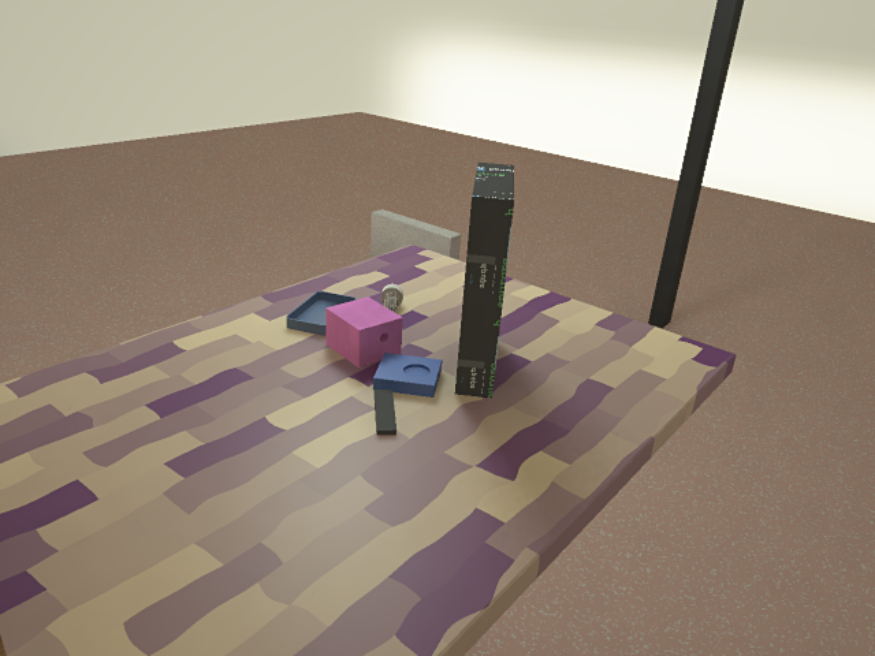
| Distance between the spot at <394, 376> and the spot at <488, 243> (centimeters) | 19.0 cm |
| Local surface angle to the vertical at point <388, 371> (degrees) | 90° |
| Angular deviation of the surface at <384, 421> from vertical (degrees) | 90° |
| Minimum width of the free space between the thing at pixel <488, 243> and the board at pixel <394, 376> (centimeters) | 2.0 cm |
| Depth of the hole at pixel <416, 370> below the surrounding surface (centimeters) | 0.4 cm |
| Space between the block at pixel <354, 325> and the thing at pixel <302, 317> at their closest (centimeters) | 2.0 cm |
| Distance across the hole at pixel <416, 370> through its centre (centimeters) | 3.1 cm |
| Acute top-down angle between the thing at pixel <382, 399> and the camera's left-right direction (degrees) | 84° |
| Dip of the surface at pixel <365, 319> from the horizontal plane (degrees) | 0° |
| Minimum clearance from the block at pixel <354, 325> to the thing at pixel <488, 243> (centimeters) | 7.3 cm |
